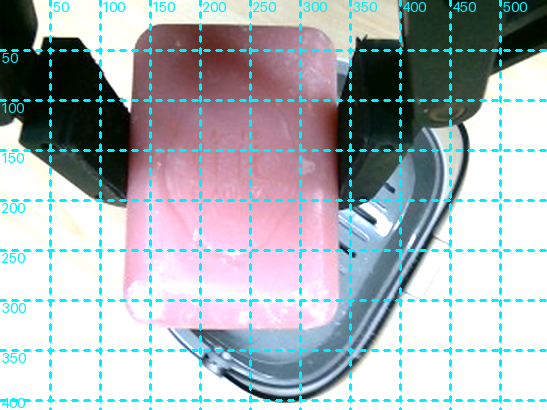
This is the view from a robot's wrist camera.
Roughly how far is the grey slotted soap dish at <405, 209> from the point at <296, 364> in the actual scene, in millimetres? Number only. 79
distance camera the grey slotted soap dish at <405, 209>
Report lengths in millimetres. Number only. 157
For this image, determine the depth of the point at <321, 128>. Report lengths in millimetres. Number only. 85
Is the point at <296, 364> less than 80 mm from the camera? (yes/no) No
